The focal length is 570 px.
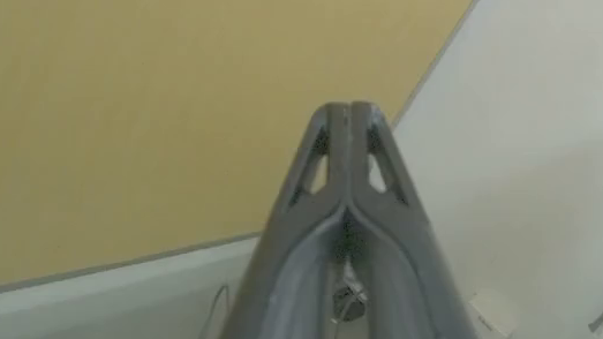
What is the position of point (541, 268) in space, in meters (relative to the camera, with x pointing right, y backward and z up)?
(0.432, -1.015, -0.180)

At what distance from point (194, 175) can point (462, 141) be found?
1.723 ft

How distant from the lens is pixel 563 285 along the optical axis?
0.991 m

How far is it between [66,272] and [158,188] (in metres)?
0.171

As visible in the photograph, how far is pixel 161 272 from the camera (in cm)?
101.5

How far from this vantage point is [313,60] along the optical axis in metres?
0.856

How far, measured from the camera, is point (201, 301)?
1024 mm

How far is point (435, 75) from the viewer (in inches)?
43.81

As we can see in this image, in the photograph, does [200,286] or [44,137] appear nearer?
[44,137]

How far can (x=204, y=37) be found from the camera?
0.702 m

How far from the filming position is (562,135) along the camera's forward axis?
0.966 m

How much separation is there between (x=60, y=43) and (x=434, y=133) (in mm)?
740

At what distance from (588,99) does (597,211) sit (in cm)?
19.3

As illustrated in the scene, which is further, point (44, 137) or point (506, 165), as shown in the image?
point (506, 165)

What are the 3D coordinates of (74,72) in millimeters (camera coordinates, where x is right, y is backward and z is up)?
(-249, -634, 108)

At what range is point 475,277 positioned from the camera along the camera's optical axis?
3.577ft

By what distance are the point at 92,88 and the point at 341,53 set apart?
15.21 inches

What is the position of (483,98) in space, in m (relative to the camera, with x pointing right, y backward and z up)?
(0.349, -1.051, 0.133)

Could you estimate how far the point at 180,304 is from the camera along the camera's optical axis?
3.281 ft

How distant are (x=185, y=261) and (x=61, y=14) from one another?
0.545 metres
